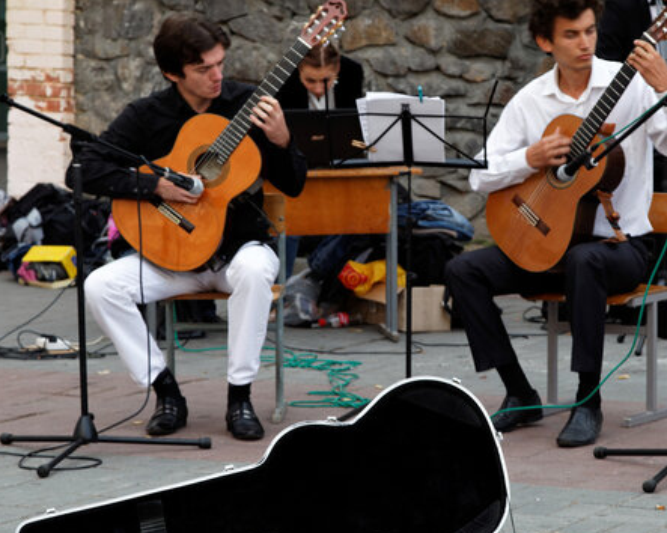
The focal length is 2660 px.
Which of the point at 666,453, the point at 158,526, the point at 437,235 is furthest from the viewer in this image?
the point at 437,235

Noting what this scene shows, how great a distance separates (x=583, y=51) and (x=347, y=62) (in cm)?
441

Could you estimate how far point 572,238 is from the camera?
956 centimetres

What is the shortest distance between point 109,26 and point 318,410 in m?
8.61

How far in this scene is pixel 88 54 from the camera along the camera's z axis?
61.6 ft

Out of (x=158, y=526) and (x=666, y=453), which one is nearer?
(x=158, y=526)

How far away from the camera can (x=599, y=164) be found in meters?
9.48

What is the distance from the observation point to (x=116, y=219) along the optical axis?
9.83 metres

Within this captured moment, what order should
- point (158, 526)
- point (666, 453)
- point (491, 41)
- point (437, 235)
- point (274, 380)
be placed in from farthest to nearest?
point (491, 41) > point (437, 235) > point (274, 380) > point (666, 453) > point (158, 526)

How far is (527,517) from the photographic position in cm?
771

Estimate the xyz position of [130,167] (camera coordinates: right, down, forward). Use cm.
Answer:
(-75, -36, 980)

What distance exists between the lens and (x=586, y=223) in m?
9.62

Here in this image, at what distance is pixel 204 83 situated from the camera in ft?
32.3

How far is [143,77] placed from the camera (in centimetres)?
1855

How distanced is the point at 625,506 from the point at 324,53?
18.7 ft

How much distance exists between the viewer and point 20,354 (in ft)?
41.4

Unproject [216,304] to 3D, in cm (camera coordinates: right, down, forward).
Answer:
(-65, 21, 1473)

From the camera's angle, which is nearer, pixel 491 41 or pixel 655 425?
pixel 655 425

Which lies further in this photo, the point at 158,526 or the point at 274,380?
the point at 274,380

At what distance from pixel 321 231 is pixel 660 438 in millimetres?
3914

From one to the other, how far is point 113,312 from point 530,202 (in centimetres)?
157

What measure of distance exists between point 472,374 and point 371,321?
2447 millimetres

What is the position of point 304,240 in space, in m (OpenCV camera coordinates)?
(-0.17, -0.16, 15.81)
